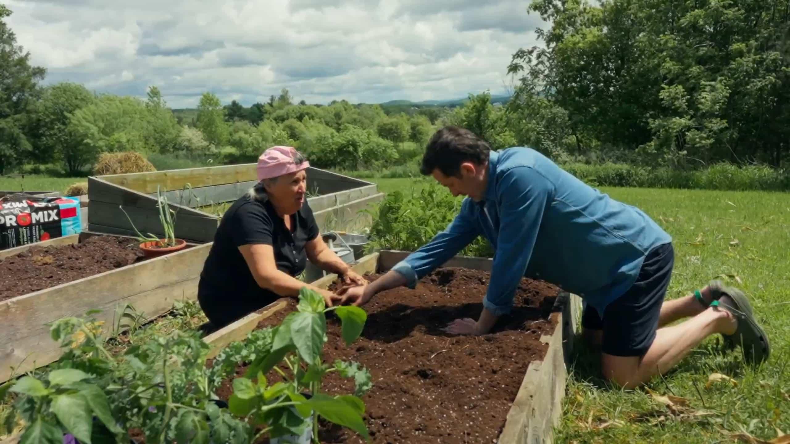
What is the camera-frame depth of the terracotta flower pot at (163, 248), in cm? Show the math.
Edges: (140, 250), (186, 241)
Physical size parallel to the image plane ≈ 37.6 cm
Size in the image = sqrt((186 - 140)^2 + (250 - 241)^2) = 47 px
Focal length ≈ 630 px
Distance = focal length * physical size / size in the image = 630 * 37.6 / 47 = 504.0 cm
